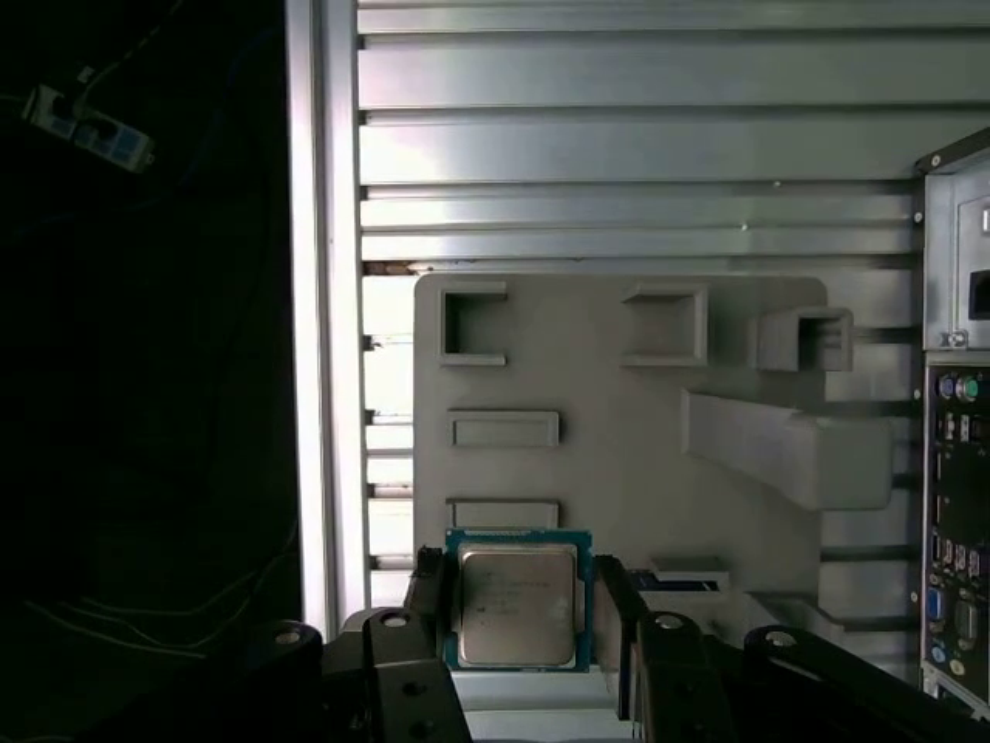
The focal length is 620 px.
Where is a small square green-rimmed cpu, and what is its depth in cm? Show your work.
Pixel: (520, 607)
Edges: (517, 669), (519, 531)
Size in the image = sqrt((519 - 517)^2 + (669 - 531)^2) = 138 px
Real size: about 3.5 cm
Distance = focal length * real size / size in the image = 620 * 3.5 / 138 = 15.7 cm
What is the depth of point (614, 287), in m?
0.320
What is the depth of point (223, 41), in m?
1.139
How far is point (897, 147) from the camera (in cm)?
32.2
